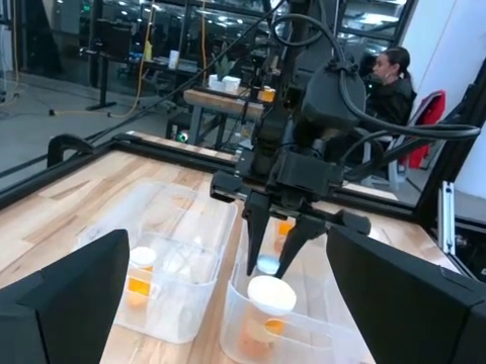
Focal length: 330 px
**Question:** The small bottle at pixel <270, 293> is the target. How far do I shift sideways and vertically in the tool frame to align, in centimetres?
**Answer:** Aligning the claw with the small bottle at pixel <270, 293> in the gripper's frame takes 5.9 centimetres to the right and 14.6 centimetres down.

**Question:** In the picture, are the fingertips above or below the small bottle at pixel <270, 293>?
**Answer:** In the picture, the fingertips are above the small bottle at pixel <270, 293>.

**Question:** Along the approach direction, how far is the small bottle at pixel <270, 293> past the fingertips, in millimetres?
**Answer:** Moving straight along its axis, the tool tip reaches the level of the small bottle at pixel <270, 293> after 159 millimetres.

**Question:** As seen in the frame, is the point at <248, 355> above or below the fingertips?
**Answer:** The point at <248, 355> appears below the fingertips in the frame.

